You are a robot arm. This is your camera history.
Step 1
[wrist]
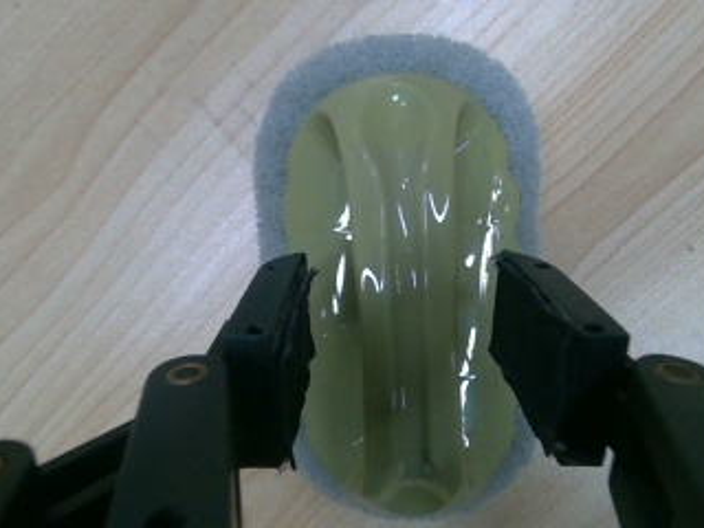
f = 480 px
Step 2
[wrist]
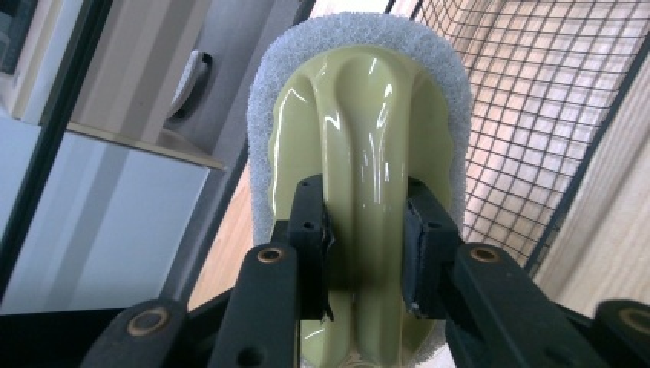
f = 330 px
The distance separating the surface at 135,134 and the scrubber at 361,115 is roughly 1.343 metres.
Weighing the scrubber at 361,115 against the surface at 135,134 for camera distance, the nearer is the scrubber at 361,115.
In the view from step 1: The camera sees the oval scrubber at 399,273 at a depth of 0.095 metres.
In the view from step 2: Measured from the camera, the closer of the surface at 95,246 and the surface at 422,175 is the surface at 422,175.
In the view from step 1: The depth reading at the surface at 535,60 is 0.145 metres.
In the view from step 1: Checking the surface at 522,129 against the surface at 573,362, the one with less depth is the surface at 573,362.
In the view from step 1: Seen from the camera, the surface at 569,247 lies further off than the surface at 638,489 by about 0.086 metres.
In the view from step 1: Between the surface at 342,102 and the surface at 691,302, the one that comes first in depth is the surface at 342,102.
